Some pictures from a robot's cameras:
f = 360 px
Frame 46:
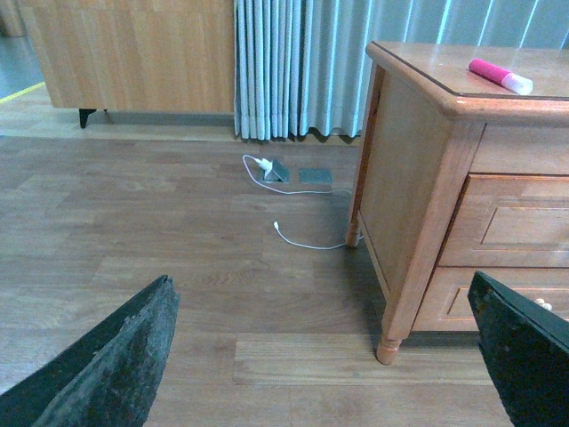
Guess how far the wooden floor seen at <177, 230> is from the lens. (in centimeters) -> 101.3 cm from the camera.
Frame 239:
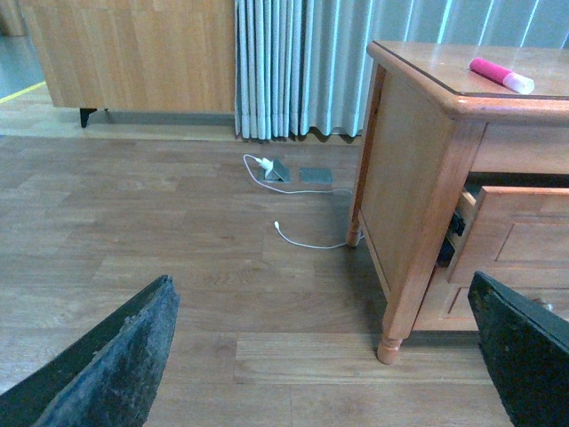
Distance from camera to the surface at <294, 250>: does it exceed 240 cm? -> No
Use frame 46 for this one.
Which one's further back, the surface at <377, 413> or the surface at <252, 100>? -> The more distant is the surface at <252, 100>.
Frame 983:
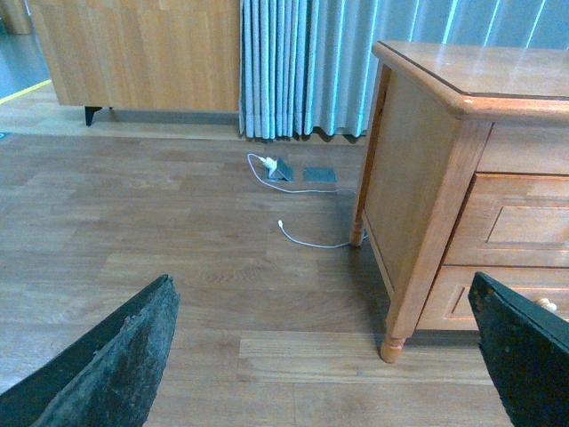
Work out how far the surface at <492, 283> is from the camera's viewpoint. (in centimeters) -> Close to 9.3 cm.
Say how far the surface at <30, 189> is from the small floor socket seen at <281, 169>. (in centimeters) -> Best guess: 84.2 cm.
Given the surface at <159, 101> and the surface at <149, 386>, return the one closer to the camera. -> Closer: the surface at <149, 386>
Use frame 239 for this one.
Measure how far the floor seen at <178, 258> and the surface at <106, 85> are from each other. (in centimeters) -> 102.3 cm
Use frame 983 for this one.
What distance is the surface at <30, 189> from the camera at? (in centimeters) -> 114.6 cm from the camera.
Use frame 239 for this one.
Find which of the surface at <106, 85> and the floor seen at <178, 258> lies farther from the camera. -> The surface at <106, 85> is more distant.
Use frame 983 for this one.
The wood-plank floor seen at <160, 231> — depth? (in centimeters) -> Approximately 100.5 cm.
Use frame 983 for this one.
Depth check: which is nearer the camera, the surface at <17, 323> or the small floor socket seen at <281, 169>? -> Closer: the surface at <17, 323>
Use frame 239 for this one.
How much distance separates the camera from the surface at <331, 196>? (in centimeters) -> Close to 121.1 cm.
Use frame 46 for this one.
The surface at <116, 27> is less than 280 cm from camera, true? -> Yes
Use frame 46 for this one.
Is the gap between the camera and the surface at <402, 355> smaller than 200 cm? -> Yes
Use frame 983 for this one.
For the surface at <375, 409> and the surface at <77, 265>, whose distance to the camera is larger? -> Farther: the surface at <77, 265>
